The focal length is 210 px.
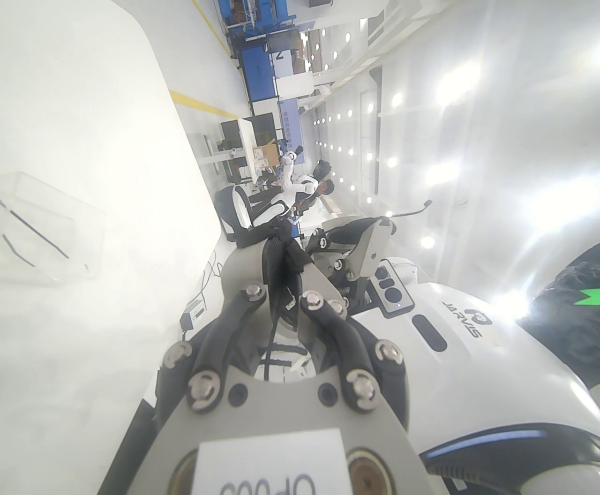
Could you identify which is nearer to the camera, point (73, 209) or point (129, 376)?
point (73, 209)

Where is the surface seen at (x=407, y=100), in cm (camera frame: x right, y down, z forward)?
(244.4, -299.2, 431.4)

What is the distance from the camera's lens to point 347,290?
18.4 cm

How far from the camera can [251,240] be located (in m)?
0.120

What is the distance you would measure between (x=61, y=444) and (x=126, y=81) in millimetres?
599

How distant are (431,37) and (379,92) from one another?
146.0 centimetres

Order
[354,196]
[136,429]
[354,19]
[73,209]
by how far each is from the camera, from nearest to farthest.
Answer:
1. [73,209]
2. [136,429]
3. [354,19]
4. [354,196]

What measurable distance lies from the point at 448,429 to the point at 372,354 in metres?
0.348

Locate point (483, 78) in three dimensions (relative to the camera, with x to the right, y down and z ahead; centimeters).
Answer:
(278.9, -239.7, 299.8)

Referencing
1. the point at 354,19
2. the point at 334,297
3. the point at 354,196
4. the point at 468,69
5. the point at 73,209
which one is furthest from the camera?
the point at 354,196

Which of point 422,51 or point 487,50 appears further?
point 422,51

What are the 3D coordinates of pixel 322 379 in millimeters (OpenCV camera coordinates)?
(11, 42, 65)

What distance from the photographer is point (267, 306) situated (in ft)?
0.312

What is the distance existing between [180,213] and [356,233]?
0.514 meters

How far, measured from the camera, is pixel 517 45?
258.6cm

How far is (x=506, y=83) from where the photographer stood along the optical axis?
2.765 m

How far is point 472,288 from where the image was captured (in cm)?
385.0

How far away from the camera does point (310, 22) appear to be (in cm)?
416.7

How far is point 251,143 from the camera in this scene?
2.155 metres

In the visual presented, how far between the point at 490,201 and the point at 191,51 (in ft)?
15.356

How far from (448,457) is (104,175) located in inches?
25.92

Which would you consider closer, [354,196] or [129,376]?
[129,376]

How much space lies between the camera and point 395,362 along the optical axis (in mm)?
69
